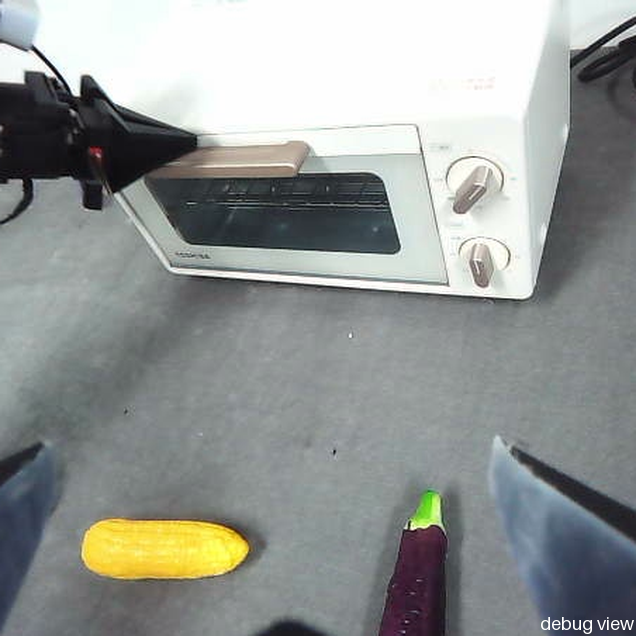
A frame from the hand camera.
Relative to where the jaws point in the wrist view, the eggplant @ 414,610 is 22.6 centimetres down.
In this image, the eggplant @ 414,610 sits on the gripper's right.
